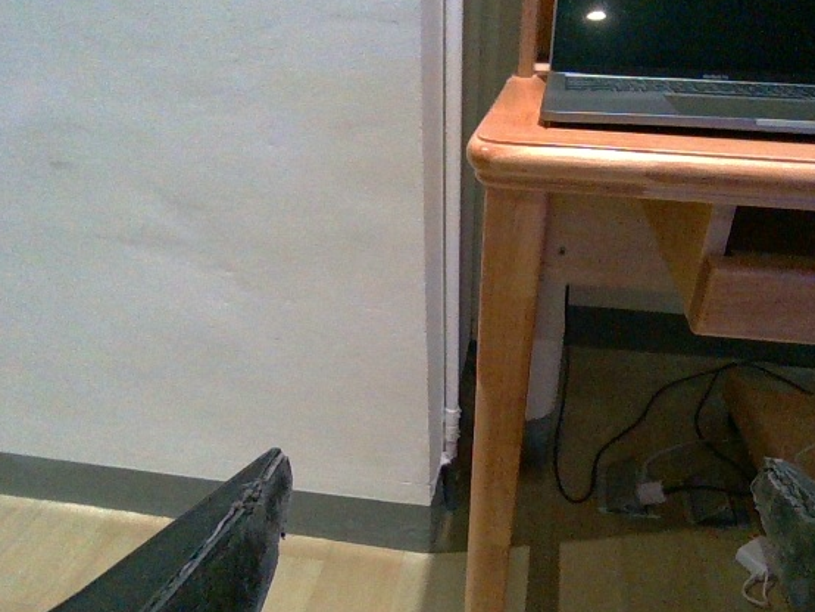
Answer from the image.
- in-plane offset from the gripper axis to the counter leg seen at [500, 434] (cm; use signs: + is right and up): (2, -21)
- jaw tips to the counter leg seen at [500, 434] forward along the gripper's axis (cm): 28
